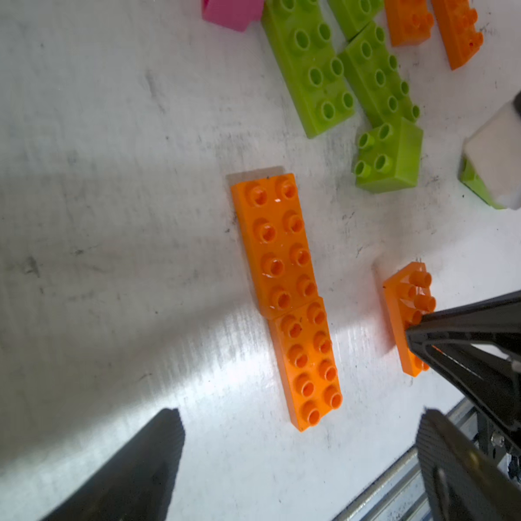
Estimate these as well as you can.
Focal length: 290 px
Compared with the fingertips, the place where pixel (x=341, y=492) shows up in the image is lower.
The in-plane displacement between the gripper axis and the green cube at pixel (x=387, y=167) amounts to 4.7 centimeters right and 5.9 centimeters up.
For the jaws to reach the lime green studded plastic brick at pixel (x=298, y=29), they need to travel 0.1 centimeters left, 11.7 centimeters up and 10.5 centimeters forward.
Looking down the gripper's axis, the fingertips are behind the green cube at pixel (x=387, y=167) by 9.8 centimeters.
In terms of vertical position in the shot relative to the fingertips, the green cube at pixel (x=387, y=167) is further up.
